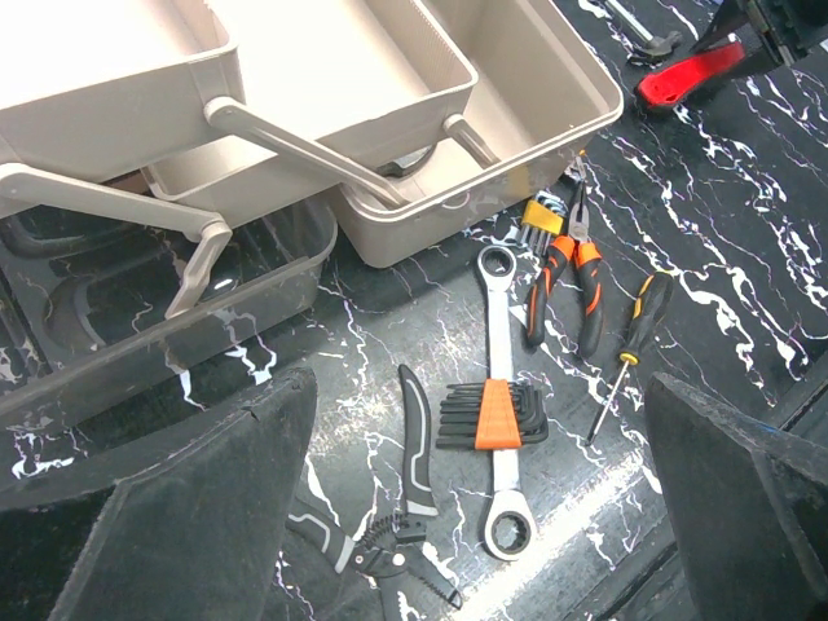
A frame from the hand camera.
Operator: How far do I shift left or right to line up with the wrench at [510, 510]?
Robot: Right 18 mm.
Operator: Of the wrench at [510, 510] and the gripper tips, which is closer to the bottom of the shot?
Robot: The wrench at [510, 510].
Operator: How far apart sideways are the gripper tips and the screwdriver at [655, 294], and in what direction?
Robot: Right 138 mm.
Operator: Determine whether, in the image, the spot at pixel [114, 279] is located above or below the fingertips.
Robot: Above.
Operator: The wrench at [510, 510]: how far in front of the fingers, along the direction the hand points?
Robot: Approximately 58 mm.
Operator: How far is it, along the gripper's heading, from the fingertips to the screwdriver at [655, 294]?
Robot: Approximately 219 mm.
